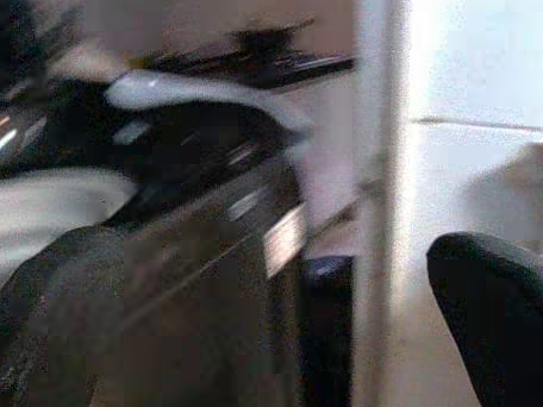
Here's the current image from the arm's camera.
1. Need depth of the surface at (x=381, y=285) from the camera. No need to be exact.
Looks like 0.59 m.
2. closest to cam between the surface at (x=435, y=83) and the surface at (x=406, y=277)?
The surface at (x=435, y=83) is closer to the camera.
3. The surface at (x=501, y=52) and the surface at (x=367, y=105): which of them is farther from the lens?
The surface at (x=367, y=105), I'd say.
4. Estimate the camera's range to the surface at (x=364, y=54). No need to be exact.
Somewhere near 0.49 m.
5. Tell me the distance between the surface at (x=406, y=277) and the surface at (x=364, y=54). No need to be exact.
0.26 m
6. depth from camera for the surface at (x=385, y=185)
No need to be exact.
Estimated at 0.54 m.
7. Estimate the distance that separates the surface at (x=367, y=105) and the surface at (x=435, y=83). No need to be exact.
0.07 m
